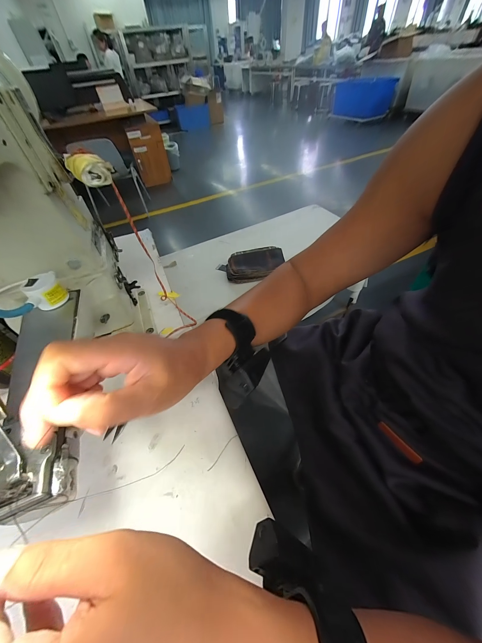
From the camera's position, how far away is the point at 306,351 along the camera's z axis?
513 mm

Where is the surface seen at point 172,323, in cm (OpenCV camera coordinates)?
(-14.0, 0.4, 47.3)

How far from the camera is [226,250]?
1.04 m

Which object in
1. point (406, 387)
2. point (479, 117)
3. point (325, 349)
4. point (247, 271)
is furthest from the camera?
point (247, 271)

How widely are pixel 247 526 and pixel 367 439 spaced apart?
0.24 metres

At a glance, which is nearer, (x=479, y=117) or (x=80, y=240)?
(x=479, y=117)

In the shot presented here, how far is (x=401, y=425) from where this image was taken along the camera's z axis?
362mm

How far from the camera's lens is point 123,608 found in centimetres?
10.8

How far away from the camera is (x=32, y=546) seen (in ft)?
0.42

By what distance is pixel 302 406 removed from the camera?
482 mm

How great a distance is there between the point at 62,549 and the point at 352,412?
1.335 ft

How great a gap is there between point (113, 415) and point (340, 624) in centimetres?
19.3

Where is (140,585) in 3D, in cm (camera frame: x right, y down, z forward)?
(-5.0, 13.1, 11.5)

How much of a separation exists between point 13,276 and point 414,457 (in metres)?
0.61

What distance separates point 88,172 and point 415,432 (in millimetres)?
556

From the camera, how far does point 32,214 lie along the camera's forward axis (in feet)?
0.86

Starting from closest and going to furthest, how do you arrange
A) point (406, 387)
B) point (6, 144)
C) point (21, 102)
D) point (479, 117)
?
point (479, 117) → point (6, 144) → point (21, 102) → point (406, 387)

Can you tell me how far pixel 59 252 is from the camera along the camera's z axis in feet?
0.98

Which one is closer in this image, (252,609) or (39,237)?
(252,609)

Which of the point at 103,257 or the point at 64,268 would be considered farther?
the point at 103,257

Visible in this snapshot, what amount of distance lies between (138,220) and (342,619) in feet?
9.61

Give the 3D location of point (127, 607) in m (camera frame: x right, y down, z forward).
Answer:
(-0.053, 0.134, 0.108)

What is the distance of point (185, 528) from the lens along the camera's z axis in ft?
0.81
